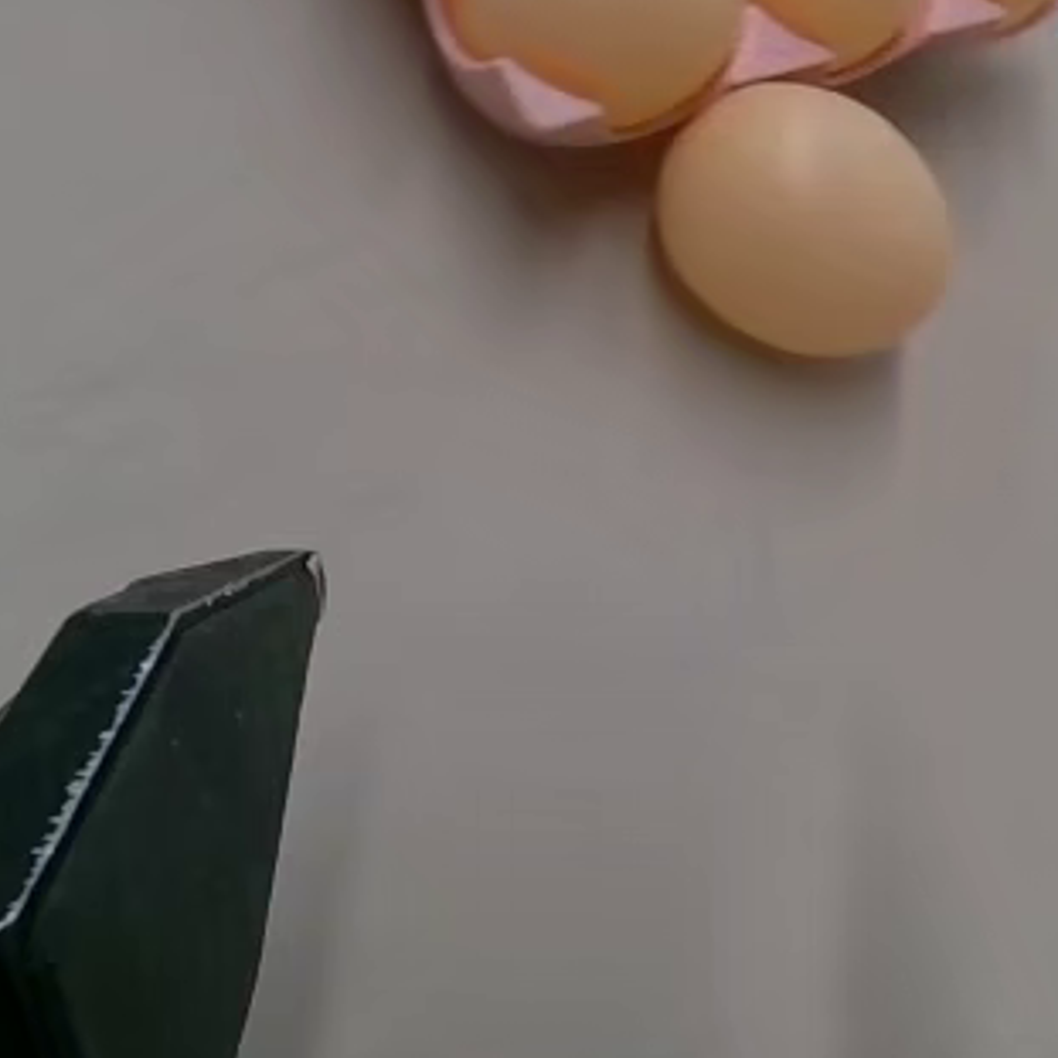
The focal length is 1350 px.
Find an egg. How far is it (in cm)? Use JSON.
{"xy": [804, 222], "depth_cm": 19.5}
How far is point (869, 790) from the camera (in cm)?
18.8
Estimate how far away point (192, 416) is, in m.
0.174
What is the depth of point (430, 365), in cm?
19.2
